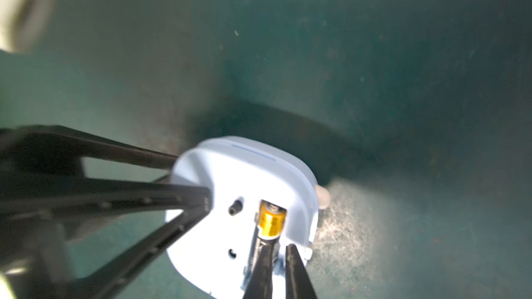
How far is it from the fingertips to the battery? Approx. 19 millimetres
